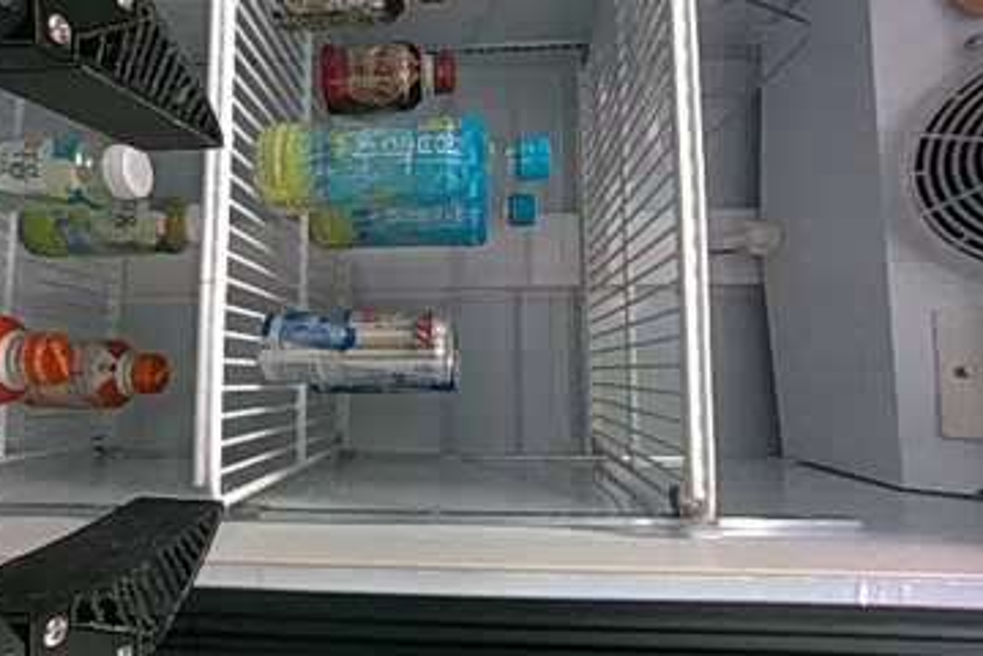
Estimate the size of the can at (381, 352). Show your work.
Physical size ≈ 13.5 cm
Endpoints: (263, 352), (457, 352)
Apparent size = 457 − 263 = 194 px
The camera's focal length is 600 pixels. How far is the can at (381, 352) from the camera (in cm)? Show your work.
Depth = focal length × physical size / apparent size = 600 × 13.5 / 194 = 41.8 cm
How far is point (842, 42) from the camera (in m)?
0.513
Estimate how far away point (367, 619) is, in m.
0.223
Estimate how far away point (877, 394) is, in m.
0.473
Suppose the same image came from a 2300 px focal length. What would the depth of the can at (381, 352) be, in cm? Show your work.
Depth = focal length × physical size / apparent size = 2300 × 13.5 / 194 = 160.1 cm
